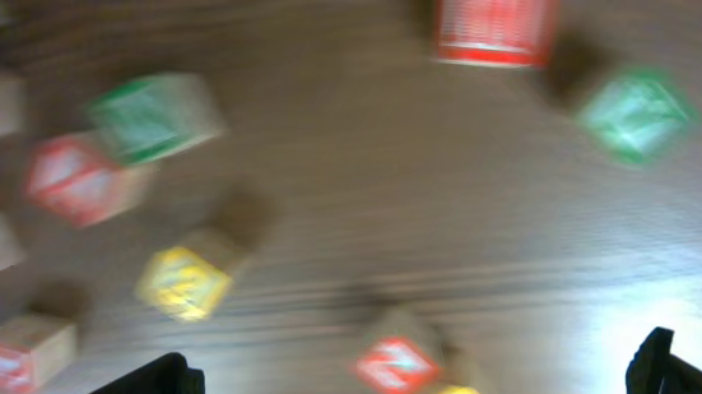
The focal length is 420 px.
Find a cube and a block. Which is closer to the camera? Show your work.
Cube: pixel (191, 269), depth ≈ 19.5 cm
Block: pixel (33, 343), depth ≈ 22.3 cm
Depths: 19.5 < 22.3
Answer: cube
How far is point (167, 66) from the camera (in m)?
0.195
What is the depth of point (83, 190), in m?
0.184
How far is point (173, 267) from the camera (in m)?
0.195
